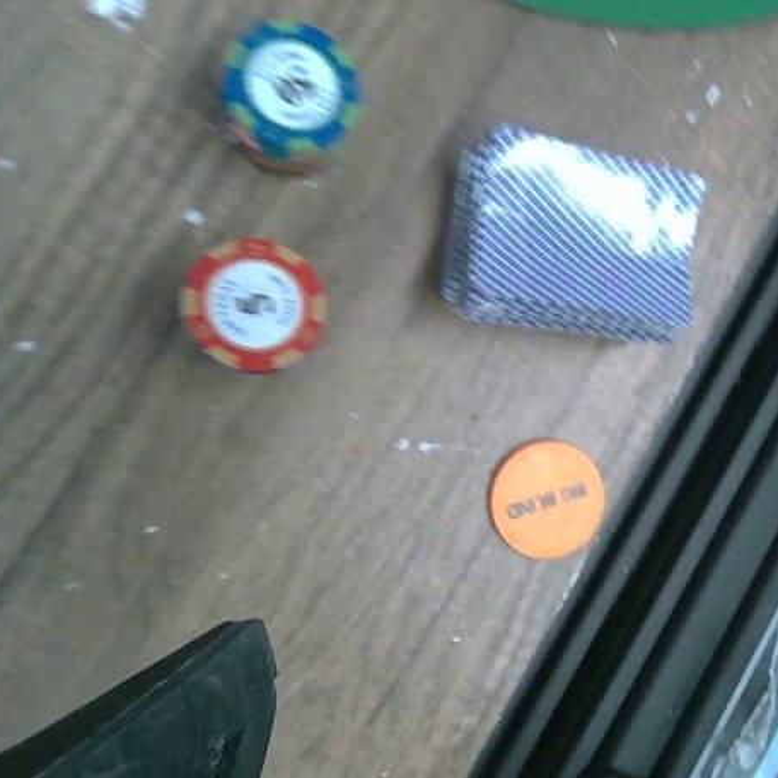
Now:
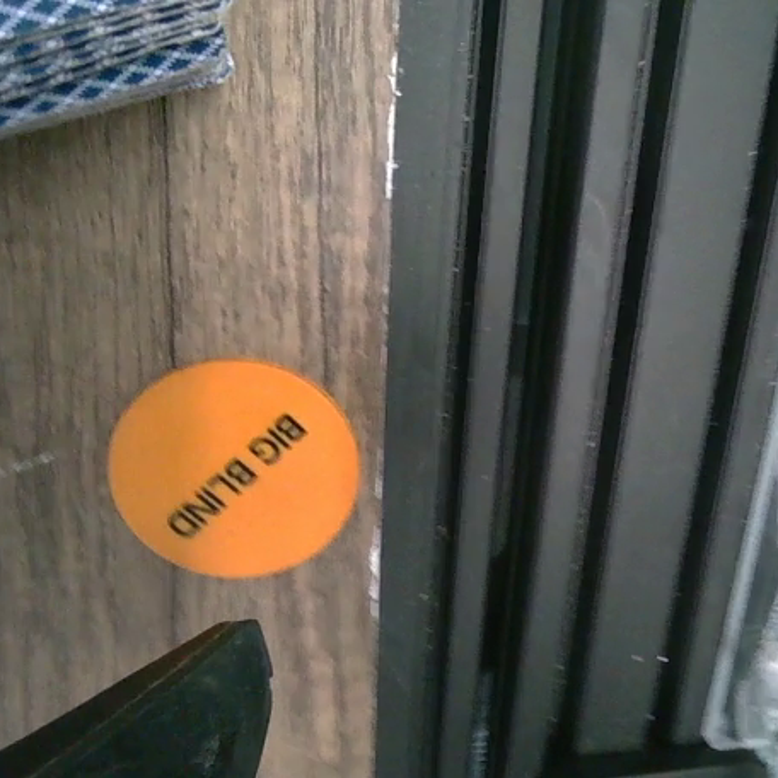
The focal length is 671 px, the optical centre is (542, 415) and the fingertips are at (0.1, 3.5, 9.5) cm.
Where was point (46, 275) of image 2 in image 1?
[525, 378]
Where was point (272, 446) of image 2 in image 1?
[569, 493]
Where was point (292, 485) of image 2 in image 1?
[568, 516]
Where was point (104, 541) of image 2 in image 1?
[471, 503]
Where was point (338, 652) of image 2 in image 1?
[530, 622]
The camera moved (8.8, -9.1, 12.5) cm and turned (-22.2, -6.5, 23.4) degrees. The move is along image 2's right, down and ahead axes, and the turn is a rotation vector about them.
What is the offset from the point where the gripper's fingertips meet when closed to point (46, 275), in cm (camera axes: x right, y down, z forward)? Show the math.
Same point in image 1: (525, 378)
Lens distortion: small
With the camera's turn undone = (525, 378) rotated by (22.2, 6.5, -23.4) degrees = (531, 99)
Shift in x = 531 - 46 = 485 px
Pixels from centre = 531 - 542 = -11 px
Depth = (focal length * move right - pixels from centre * move ahead) / shift = (671 * 8.8 - (-11) * 12.5) / 485 = (5904.8 - (-137.5)) / 485 = 6042.3 / 485 = 12.5 cm
Right of the camera: about -9.4 cm
Down from the camera: about -2.6 cm
From the fingertips = (right, down, depth) - fingertips = (-9.4, -2.6, 12.5) - (0.1, 3.5, 9.5) = (-9.5, -6.1, 3.0) cm
Would closing now pinch that exact spot? no
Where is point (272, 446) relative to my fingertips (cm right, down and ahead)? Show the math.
Same point in image 1: (569, 493)
Lens distortion: small
With the camera's turn undone = (569, 493) rotated by (22.2, 6.5, -23.4) degrees = (623, 200)
Shift in x = 623 - 272 = 351 px
Pixels from centre = 623 - 542 = 81 px
Depth = (focal length * move right - pixels from centre * move ahead) / shift = (671 * 8.8 - 81 * 12.5) / 351 = (5904.8 - 1012.5) / 351 = 4892.3 / 351 = 13.9 cm
Right of the camera = (x - centre x) * depth / focal length = (272 - 542) * 13.9 / 671 = -5.6 cm
Down from the camera = (y - centre y) * depth / focal length = (446 - 415) * 13.9 / 671 = 0.6 cm
From the fingertips = (right, down, depth) - fingertips = (-5.6, 0.6, 13.9) - (0.1, 3.5, 9.5) = (-5.7, -2.9, 4.4) cm
Would closing now pinch that exact spot? no
